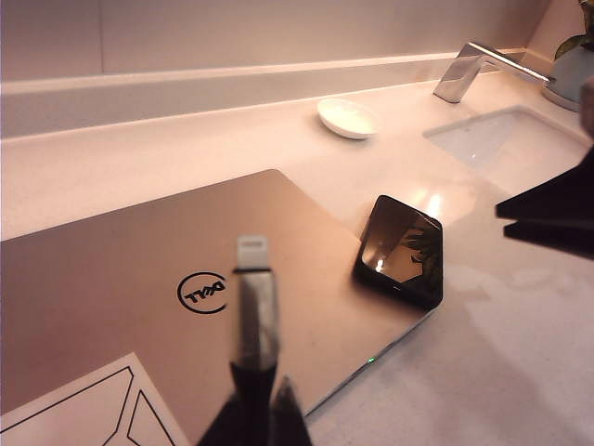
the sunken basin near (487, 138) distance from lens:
30 inches
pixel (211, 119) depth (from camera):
22 inches
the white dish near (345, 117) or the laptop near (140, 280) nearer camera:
the laptop
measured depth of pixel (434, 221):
19 inches
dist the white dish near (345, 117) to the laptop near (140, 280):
17 inches
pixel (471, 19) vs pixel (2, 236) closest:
pixel (2, 236)
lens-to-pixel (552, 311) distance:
17 inches
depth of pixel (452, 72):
33 inches
